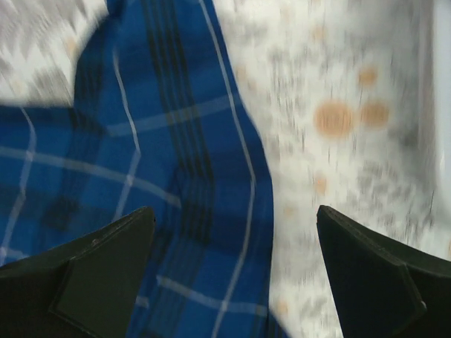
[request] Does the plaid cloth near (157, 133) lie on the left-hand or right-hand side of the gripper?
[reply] Left.
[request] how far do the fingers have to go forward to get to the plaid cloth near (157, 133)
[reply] 14.2 cm.
